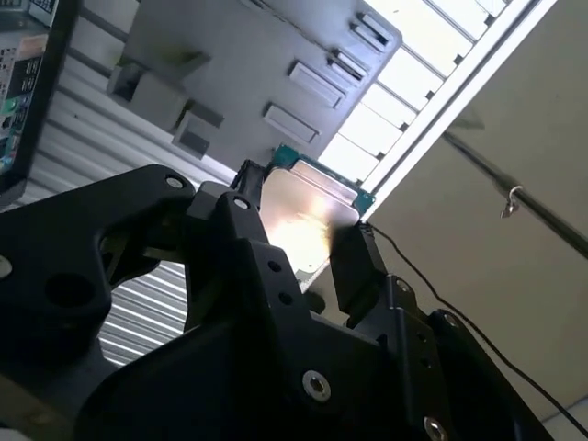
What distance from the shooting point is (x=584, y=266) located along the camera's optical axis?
4.916 feet

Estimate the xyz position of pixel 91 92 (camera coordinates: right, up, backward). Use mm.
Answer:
(-204, 129, -364)

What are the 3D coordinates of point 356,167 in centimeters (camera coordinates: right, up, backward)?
(7.2, 5.9, -41.3)

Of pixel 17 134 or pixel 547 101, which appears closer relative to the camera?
pixel 17 134

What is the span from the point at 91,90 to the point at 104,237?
1.166ft

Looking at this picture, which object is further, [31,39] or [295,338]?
[31,39]

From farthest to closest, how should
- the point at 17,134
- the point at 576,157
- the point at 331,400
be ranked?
the point at 576,157
the point at 17,134
the point at 331,400

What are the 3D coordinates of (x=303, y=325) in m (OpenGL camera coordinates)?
(0.002, -0.021, -0.073)

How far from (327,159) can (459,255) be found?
4.127ft

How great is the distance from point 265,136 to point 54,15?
21.1 centimetres

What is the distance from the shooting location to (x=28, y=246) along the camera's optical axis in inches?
2.52

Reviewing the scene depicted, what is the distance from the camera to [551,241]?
56.29 inches

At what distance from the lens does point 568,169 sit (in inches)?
51.29

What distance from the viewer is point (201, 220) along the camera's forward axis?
0.333 ft

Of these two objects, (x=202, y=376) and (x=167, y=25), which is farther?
(x=167, y=25)

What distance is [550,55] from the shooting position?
111.8cm

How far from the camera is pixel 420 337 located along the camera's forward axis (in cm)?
9.1

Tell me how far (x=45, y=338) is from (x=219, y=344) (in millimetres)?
29

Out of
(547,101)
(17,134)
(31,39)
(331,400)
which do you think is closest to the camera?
(331,400)

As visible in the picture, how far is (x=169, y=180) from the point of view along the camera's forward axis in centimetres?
10.6

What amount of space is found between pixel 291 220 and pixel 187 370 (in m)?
0.090

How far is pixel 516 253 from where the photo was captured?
145.9 centimetres

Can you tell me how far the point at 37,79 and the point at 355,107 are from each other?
1.006 ft
